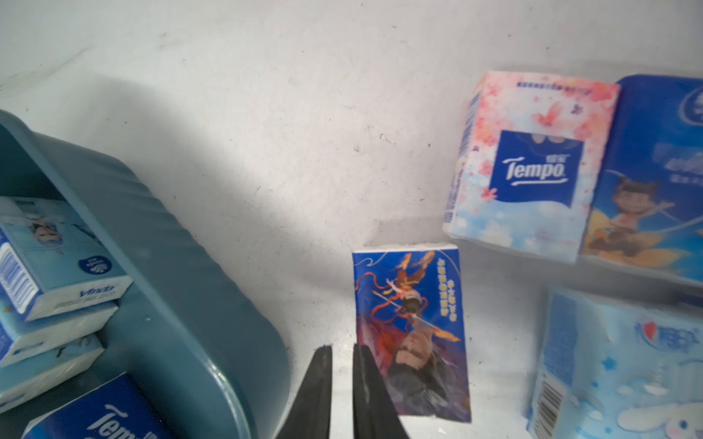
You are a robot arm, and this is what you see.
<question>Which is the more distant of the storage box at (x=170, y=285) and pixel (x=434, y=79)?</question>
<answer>Pixel (x=434, y=79)</answer>
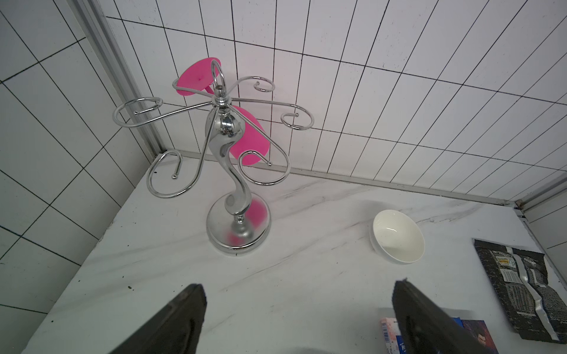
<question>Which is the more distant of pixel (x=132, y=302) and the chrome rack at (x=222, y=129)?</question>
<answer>Pixel (x=132, y=302)</answer>
